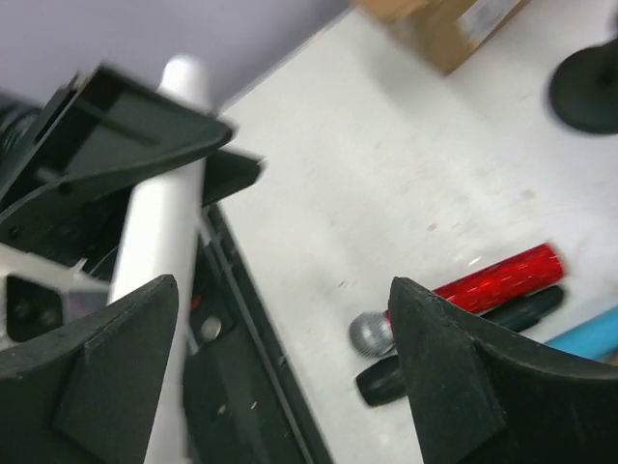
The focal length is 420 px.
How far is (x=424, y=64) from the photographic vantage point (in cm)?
57.9

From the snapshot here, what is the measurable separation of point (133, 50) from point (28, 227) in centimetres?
49.8

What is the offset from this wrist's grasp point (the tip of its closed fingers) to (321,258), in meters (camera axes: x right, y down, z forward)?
(0.025, 0.017, 0.408)

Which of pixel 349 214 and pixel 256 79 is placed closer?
pixel 349 214

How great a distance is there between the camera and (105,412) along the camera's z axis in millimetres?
89

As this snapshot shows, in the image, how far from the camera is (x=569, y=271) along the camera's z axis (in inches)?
17.61

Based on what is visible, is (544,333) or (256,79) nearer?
(544,333)

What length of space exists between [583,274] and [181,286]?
1.399 feet

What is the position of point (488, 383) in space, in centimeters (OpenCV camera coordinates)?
(3.3, 2.8, 7.9)

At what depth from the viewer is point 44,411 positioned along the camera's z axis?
6.7 cm

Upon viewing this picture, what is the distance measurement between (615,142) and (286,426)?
1.618 feet

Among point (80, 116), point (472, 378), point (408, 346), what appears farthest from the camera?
point (80, 116)

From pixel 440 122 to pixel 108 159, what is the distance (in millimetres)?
454

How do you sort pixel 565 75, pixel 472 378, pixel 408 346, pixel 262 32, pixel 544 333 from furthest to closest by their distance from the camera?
pixel 262 32 > pixel 565 75 > pixel 544 333 > pixel 408 346 > pixel 472 378

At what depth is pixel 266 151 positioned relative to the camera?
641 millimetres

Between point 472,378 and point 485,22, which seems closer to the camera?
point 472,378

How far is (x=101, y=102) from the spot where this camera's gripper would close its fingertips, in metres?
0.135

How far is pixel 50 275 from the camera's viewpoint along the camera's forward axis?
24.1cm

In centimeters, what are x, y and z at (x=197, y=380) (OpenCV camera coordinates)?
(-15.4, 20.4, 57.0)

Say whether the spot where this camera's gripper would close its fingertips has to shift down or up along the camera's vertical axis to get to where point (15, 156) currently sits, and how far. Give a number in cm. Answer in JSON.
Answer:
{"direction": "up", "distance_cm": 5.6}

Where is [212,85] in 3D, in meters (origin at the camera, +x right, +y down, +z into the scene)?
(-0.164, -0.250, 0.707)

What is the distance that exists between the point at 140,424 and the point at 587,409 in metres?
0.102

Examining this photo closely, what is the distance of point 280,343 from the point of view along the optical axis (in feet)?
1.784

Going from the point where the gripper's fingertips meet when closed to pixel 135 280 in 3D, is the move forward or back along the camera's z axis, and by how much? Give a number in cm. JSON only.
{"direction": "forward", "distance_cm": 2.7}

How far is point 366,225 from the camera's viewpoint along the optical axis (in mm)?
546

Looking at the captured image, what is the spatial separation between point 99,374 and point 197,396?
52.6 centimetres

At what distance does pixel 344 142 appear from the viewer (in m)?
0.593
